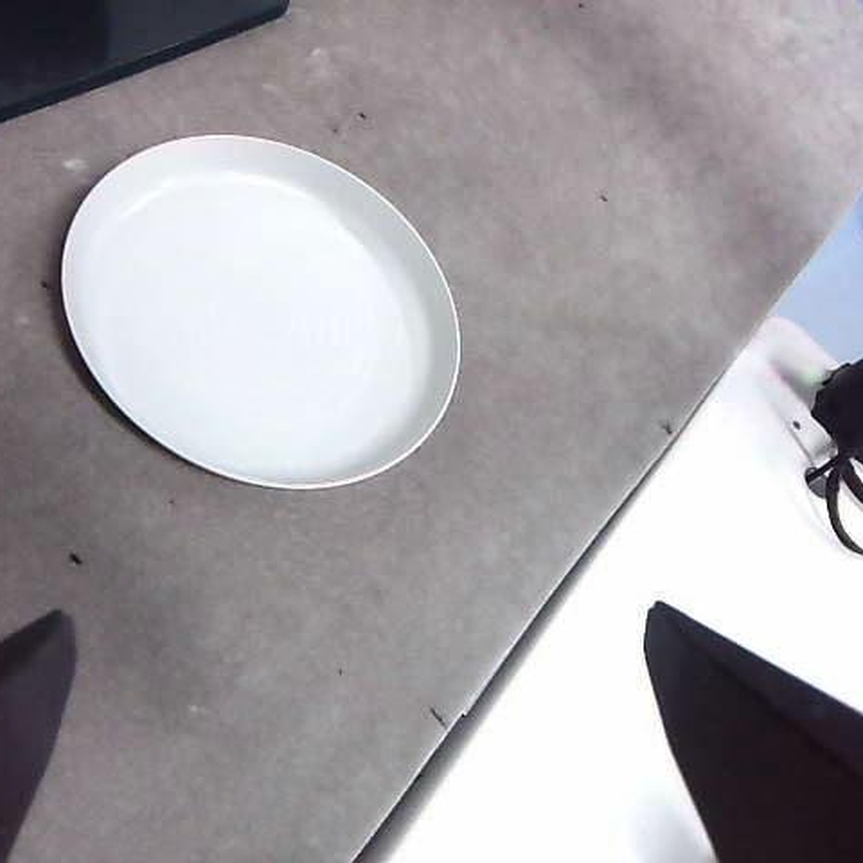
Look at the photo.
(1) Estimate how far the white plate at x=261, y=306 sits to the left or right of the gripper tips.
(A) 4.9 cm to the left
(B) 4.9 cm to the right
Solution: A
(2) How far should I advance the hand so its fingertips are level with the white plate at x=261, y=306?
(A) 49.0 cm
(B) 27.9 cm
Solution: B
